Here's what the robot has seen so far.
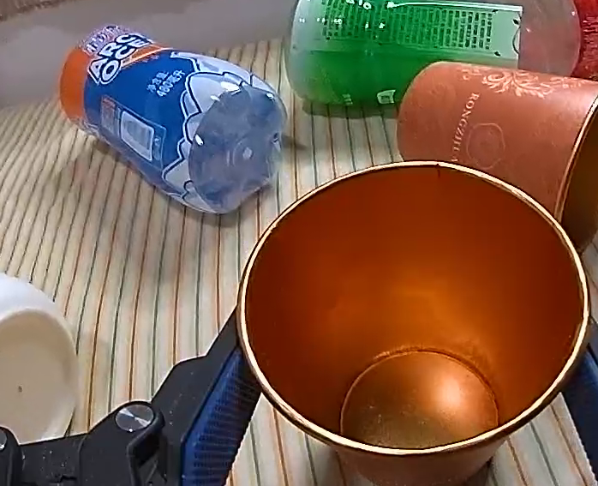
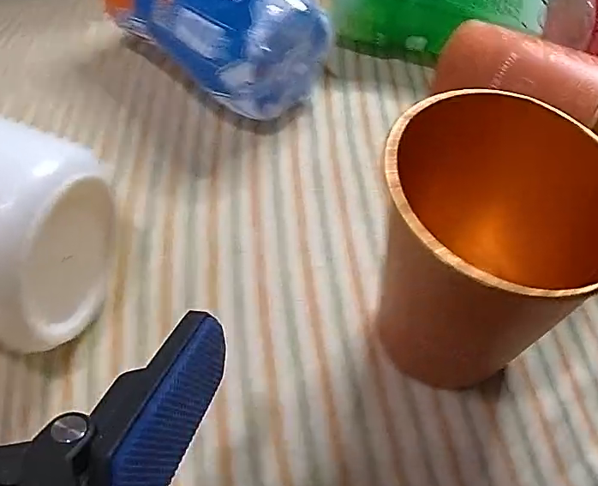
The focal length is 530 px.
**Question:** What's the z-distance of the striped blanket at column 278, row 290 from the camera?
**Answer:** about 202 mm

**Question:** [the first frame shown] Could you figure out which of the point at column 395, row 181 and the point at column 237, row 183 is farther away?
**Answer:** the point at column 237, row 183

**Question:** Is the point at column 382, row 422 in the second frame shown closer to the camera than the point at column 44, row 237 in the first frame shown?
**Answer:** yes

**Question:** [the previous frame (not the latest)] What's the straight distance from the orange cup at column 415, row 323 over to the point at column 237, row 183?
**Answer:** about 108 mm

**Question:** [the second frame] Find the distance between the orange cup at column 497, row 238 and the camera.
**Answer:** about 175 mm

